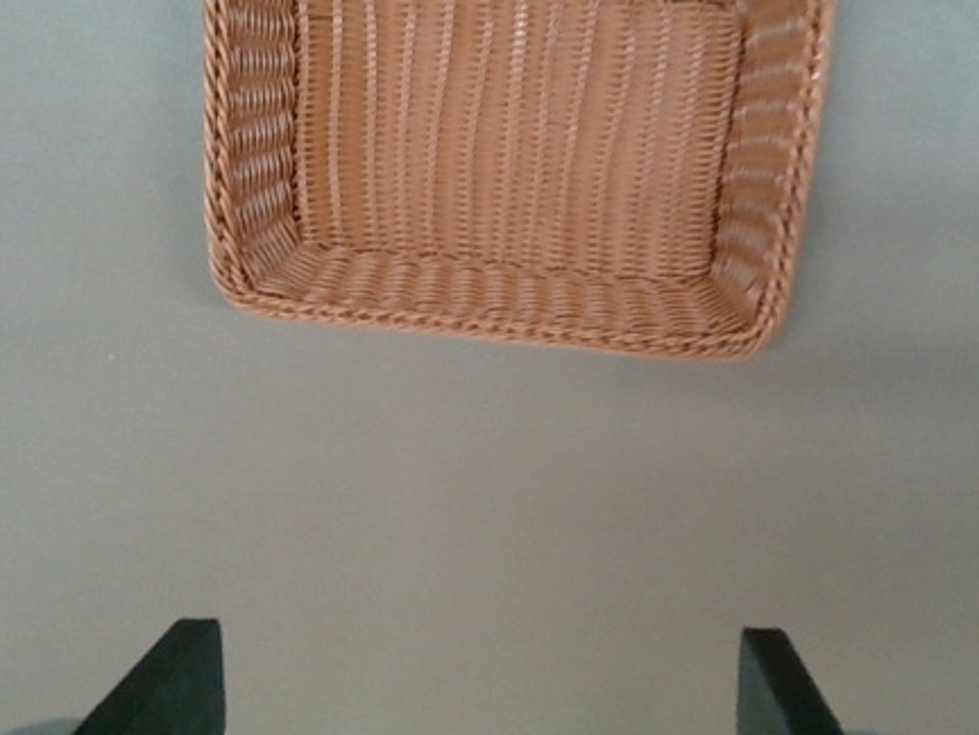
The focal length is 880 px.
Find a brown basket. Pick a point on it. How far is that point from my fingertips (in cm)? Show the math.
Where the fingertips would meet: at (482, 675), depth ≈ 16.4 cm
Brown basket: at (508, 116), depth ≈ 54.9 cm
Ahead = object depth - fingertip depth = 54.9 - 16.4 = 38.5 cm
Right of the fingertips ≈ -0.8 cm
Down from the fingertips ≈ -20.4 cm
Total distance = sqrt(ahead^2 + right^2 + down^2) = sqrt(38.5^2 + (-0.8)^2 + (-20.4)^2) = 43.6 cm
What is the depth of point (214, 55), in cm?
48.5
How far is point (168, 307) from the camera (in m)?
0.589
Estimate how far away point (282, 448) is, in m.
0.616
